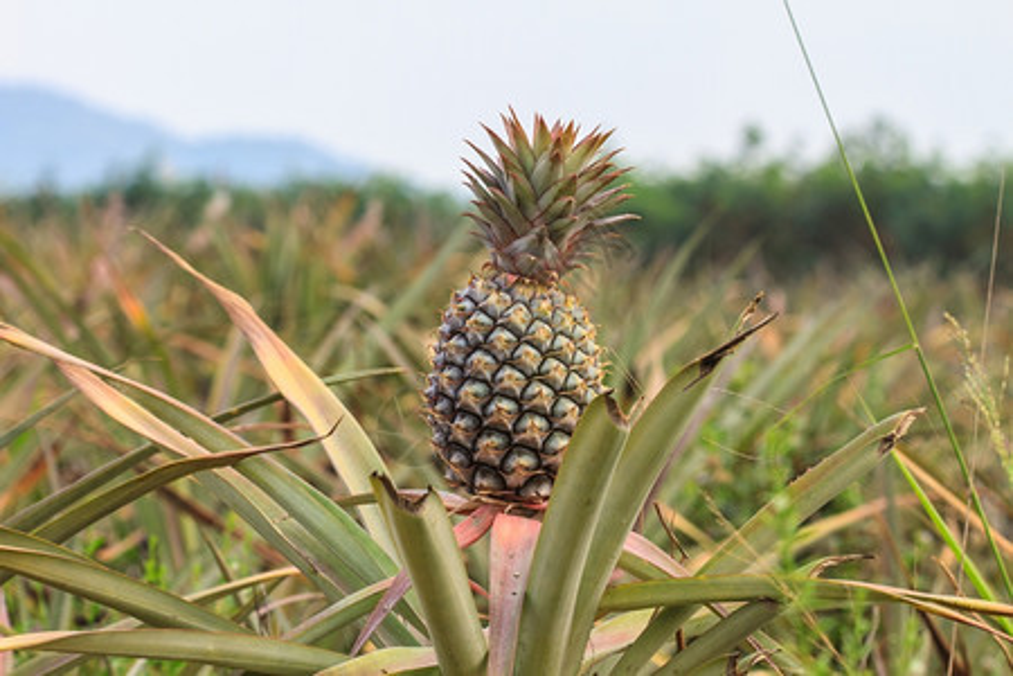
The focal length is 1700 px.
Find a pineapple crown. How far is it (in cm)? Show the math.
Location: (543, 197)
Opposite edges: (512, 273), (575, 125)
Apparent size = sqrt((575 - 512)^2 + (273 - 125)^2) = 161 px
Real size: about 11.2 cm
Distance = focal length * real size / apparent size = 1700 * 11.2 / 161 = 118.3 cm
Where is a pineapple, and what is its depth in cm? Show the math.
Location: (521, 314)
Opposite edges: (489, 494), (557, 125)
Apparent size = sqrt((557 - 489)^2 + (494 - 125)^2) = 375 px
Real size: about 26.1 cm
Distance = focal length * real size / apparent size = 1700 * 26.1 / 375 = 118.3 cm
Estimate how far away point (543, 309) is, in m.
1.180
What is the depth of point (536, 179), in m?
1.176
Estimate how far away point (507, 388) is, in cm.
116.2
